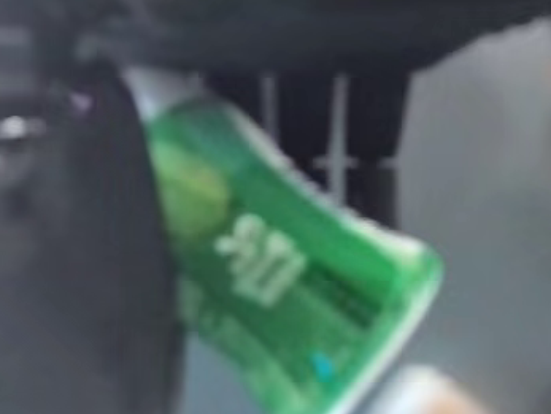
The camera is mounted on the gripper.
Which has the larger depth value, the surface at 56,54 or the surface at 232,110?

The surface at 232,110.

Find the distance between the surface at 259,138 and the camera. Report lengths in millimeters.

About 94 mm.

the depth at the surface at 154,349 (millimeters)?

About 68 mm.

